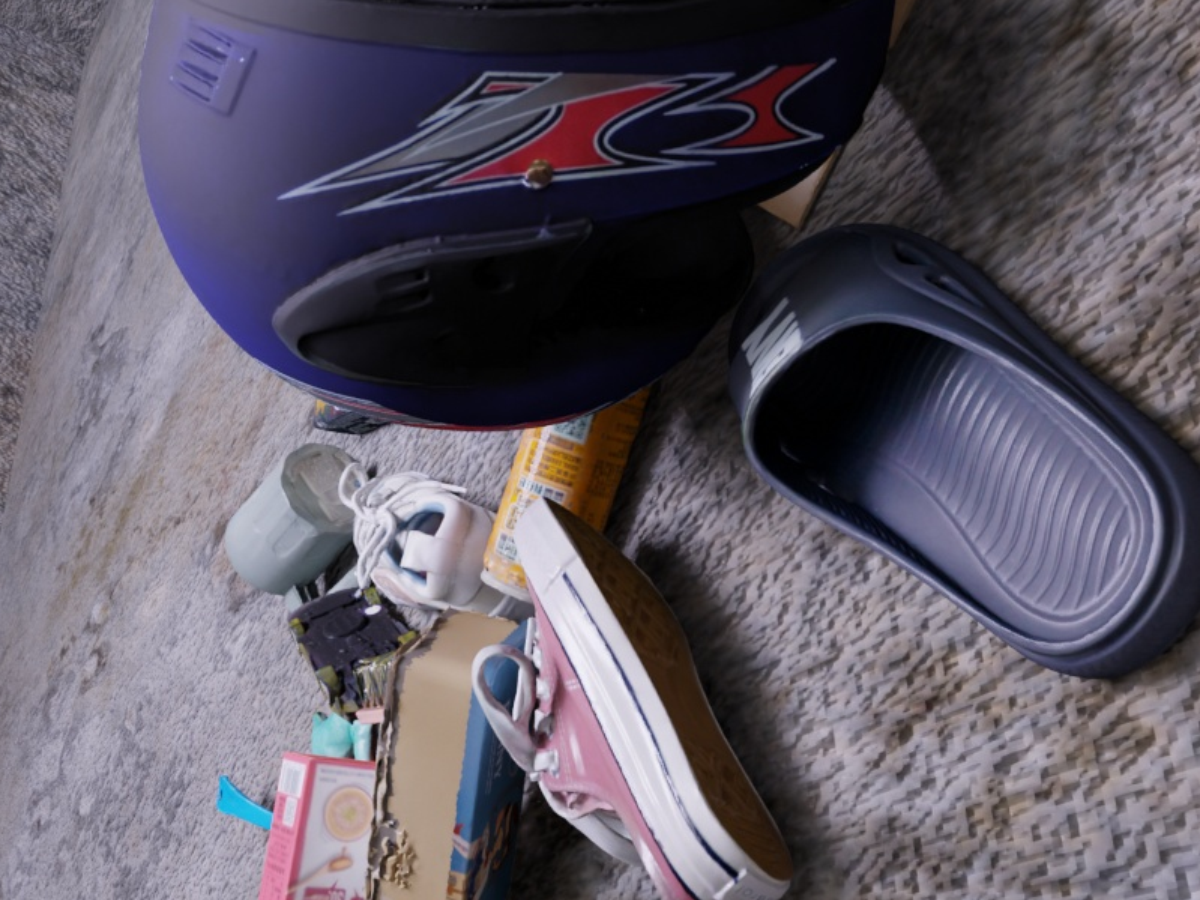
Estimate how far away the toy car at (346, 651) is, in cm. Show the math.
Endpoints: (323, 595), (380, 708)
Physical size ≈ 8.6 cm
Size in the image = √((380 - 323)² + (708 - 595)²) = 127 px
Focal length ≈ 1380 px
Distance = focal length · physical size / size in the image = 1380 · 8.6 / 127 = 93.4 cm
